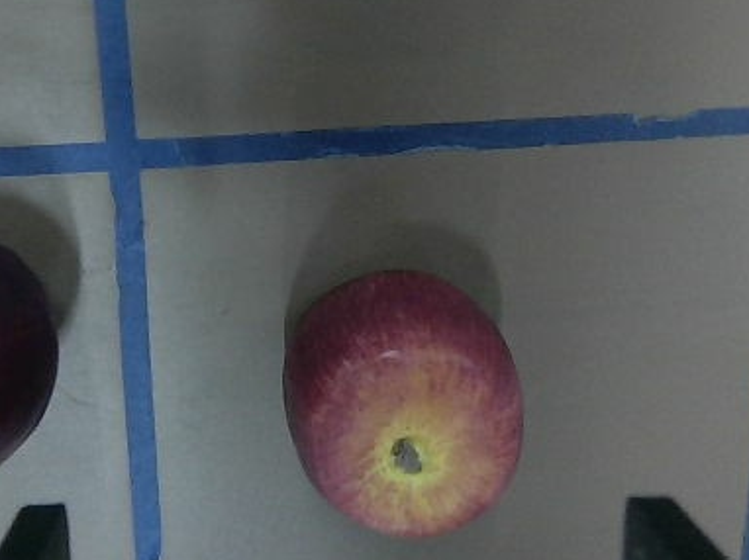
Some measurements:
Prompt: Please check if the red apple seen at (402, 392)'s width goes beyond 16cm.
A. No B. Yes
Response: A. No

